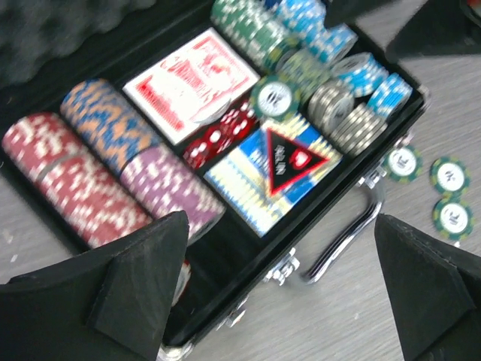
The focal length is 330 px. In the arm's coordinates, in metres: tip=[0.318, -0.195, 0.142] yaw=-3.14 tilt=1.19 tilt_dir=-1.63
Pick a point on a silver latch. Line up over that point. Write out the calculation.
Silver latch: pixel (287, 266)
Where the gripper would land: (262, 246)
Gap right in the image ≈ 0.018 m
Gap up in the image ≈ -0.014 m
Image right, in the arm's axes = (cos(yaw), sin(yaw)) = (cos(-3.14), sin(-3.14)) = (-1.000, -0.002)
Image up, in the arm's axes = (-sin(yaw), cos(yaw)) = (0.002, -1.000)
Move = gap right × image right + gap up × image up = 0.018 × (-1.000, -0.002) + (-0.014) × (0.002, -1.000) = (-0.018, 0.014) m
Goal = tip + move = (0.318, -0.195) + (-0.018, 0.014) = (0.300, -0.181) m
Distance to move = √((-0.018)² + 0.014²) = 0.023 m
Lined up before moving (within 0.02 m)? 0.023 ≥ 0.02, so no
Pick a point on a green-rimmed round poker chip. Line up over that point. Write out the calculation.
Green-rimmed round poker chip: pixel (276, 97)
Where the gripper would land: (262, 246)
Gap right in the image ≈ 0.007 m
Gap up in the image ≈ 0.118 m
Image right, in the arm's axes = (cos(yaw), sin(yaw)) = (cos(-3.14), sin(-3.14)) = (-1.000, -0.002)
Image up, in the arm's axes = (-sin(yaw), cos(yaw)) = (0.002, -1.000)
Move = gap right × image right + gap up × image up = 0.007 × (-1.000, -0.002) + 0.118 × (0.002, -1.000) = (-0.007, -0.118) m
Goal = tip + move = (0.318, -0.195) + (-0.007, -0.118) = (0.311, -0.313) m
Distance to move = √((-0.007)² + (-0.118)²) = 0.118 m
Lined up before moving (within 0.02 m)? 0.118 ≥ 0.02, so no
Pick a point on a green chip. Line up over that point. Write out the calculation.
Green chip: pixel (453, 219)
Where the gripper would land: (262, 246)
Gap right in the image ≈ 0.176 m
Gap up in the image ≈ 0.029 m
Image right, in the arm's axes = (cos(yaw), sin(yaw)) = (cos(-3.14), sin(-3.14)) = (-1.000, -0.002)
Image up, in the arm's axes = (-sin(yaw), cos(yaw)) = (0.002, -1.000)
Move = gap right × image right + gap up × image up = 0.176 × (-1.000, -0.002) + 0.029 × (0.002, -1.000) = (-0.176, -0.029) m
Goal = tip + move = (0.318, -0.195) + (-0.176, -0.029) = (0.142, -0.224) m
Distance to move = √((-0.176)² + (-0.029)²) = 0.178 m
Lined up before moving (within 0.02 m)? 0.178 ≥ 0.02, so no
